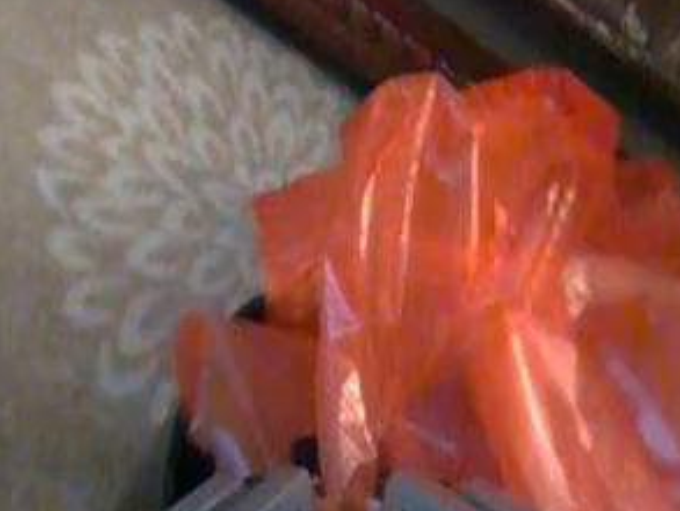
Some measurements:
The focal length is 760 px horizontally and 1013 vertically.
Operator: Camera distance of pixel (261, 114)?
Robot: About 84.4 cm
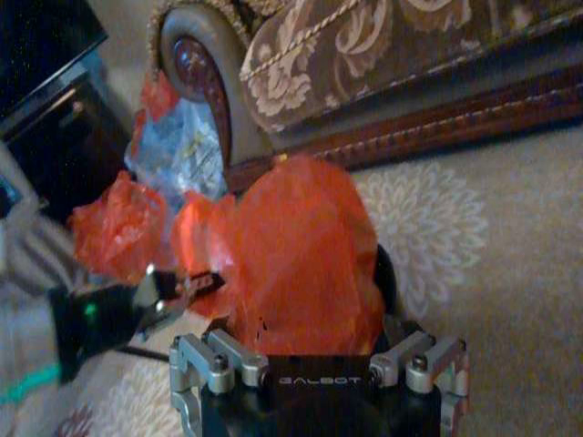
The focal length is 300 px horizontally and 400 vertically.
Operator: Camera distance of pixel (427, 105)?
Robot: About 77.8 cm
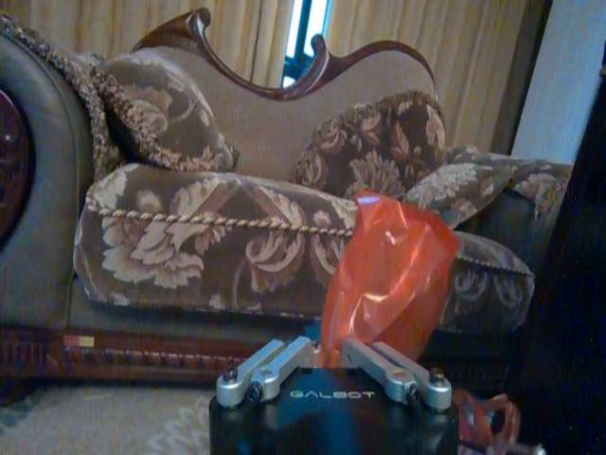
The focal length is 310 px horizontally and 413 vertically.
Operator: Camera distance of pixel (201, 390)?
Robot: About 88.0 cm
